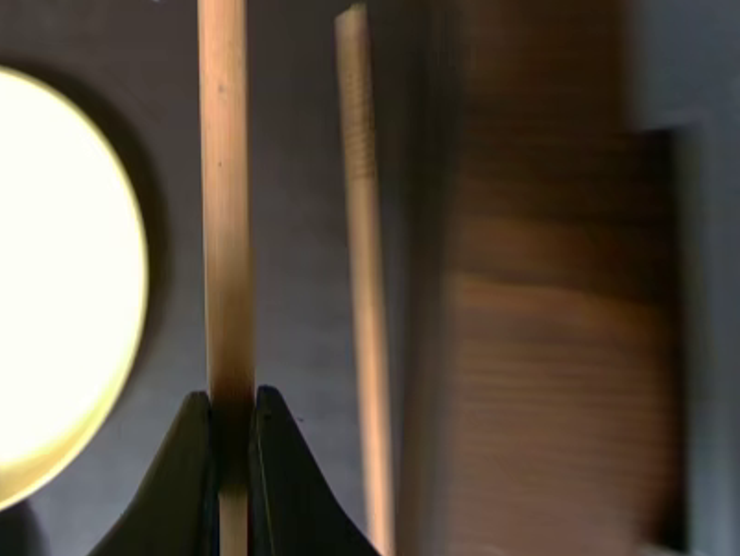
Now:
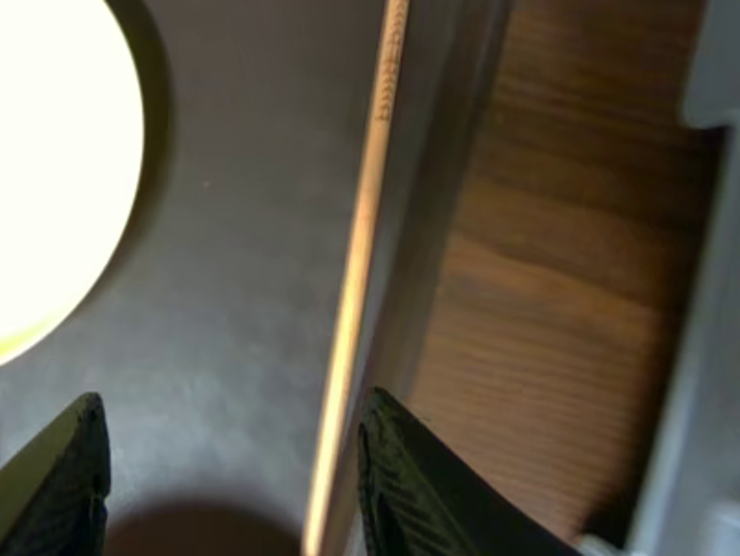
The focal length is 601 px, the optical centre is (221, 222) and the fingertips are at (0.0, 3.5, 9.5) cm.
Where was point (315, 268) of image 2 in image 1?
[329, 330]
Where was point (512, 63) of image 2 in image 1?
[470, 104]
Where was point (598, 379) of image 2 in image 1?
[617, 385]
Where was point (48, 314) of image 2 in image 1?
[82, 424]
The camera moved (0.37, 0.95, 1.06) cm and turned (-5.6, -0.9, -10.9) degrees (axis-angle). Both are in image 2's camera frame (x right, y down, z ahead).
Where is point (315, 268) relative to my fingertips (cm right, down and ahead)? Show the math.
Match in image 1: (329, 330)
Lens distortion: small
Corrected for the turn = (329, 330) rotated by (5.6, 0.9, 10.9) degrees = (321, 290)
Disparity in y = 290 - 268 = 22 px
Pixels from centre = 290 - 222 = 68 px
Depth = (focal length * move down - pixels from centre * move ahead) / disparity = (601 * 0.95 - 68 * 1.06) / 22 = (570.95 - 72.08) / 22 = 498.87 / 22 = 22.7 cm
Right of the camera = (x - centre x) * depth / focal length = (315 - 221) * 22.7 / 601 = 3.6 cm
Down from the camera = (y - centre y) * depth / focal length = (268 - 222) * 22.7 / 601 = 1.7 cm
From the fingertips = (right, down, depth) - fingertips = (3.6, 1.7, 22.7) - (0.0, 3.5, 9.5) = (3.6, -1.8, 13.2) cm
Between the fingers? no
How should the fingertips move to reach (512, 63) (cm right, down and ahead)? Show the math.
Match in image 1: (470, 104)
Lens distortion: small
Corrected for the turn = (470, 104) rotated by (5.6, 0.9, 10.9) degrees = (510, 93)
Disparity in y = 93 - 63 = 30 px
Pixels from centre = 93 - 222 = -129 px
Depth = (focal length * move down - pixels from centre * move ahead) / disparity = (601 * 0.95 - (-129) * 1.06) / 30 = (570.95 - (-136.74)) / 30 = 707.69 / 30 = 23.6 cm
Right of the camera = (x - centre x) * depth / focal length = (512 - 221) * 23.6 / 601 = 11.4 cm
Down from the camera = (y - centre y) * depth / focal length = (63 - 222) * 23.6 / 601 = -6.2 cm
From the fingertips = (right, down, depth) - fingertips = (11.4, -6.2, 23.6) - (0.0, 3.5, 9.5) = (11.4, -9.7, 14.1) cm
Between the fingers? no
